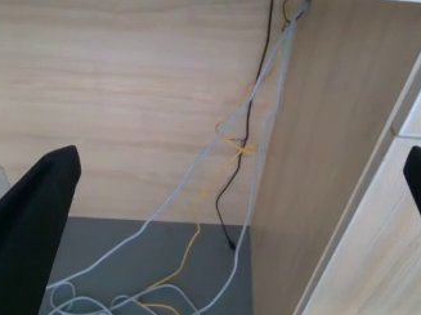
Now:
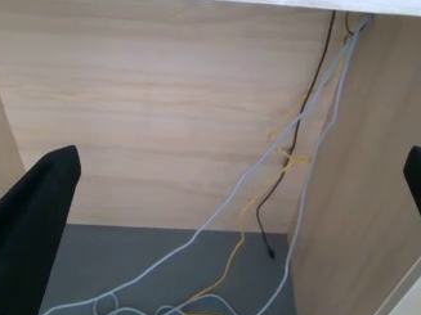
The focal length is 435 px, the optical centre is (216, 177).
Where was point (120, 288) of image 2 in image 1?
[74, 277]
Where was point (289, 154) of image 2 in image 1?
[241, 145]
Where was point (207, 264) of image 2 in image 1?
[167, 254]
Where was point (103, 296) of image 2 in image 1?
[58, 284]
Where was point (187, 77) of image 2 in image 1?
[134, 66]
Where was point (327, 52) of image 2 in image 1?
[269, 41]
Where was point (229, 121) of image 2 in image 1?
[181, 111]
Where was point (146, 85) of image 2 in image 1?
[94, 74]
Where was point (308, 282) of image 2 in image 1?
[260, 272]
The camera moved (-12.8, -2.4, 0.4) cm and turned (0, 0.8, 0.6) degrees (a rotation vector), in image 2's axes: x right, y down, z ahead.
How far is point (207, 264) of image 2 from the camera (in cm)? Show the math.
Match in image 1: (167, 254)
Lens distortion: small
Corrected for the turn = (167, 254) rotated by (0, -0.8, -0.6) degrees = (162, 255)
Parallax in x = 162 - 207 = -45 px
Pixels from centre = 162 - 216 = -54 px
Depth = (focal length × move right - pixels from centre × move ahead) / parallax = (435 × (-12.8) - (-54) × 0.4) / (-45) = (-5568 - (-21.6)) / (-45) = -5546.4 / (-45) = 123.3 cm
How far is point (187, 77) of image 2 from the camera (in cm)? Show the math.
Match in image 1: (134, 66)
Lens distortion: small
Corrected for the turn = (134, 66) rotated by (0, -0.8, -0.6) degrees = (127, 67)
Parallax in x = 127 - 187 = -60 px
Pixels from centre = 127 - 216 = -89 px
Depth = (focal length × move right - pixels from centre × move ahead) / parallax = (435 × (-12.8) - (-89) × 0.4) / (-60) = (-5568 - (-35.6)) / (-60) = -5532.4 / (-60) = 92.2 cm
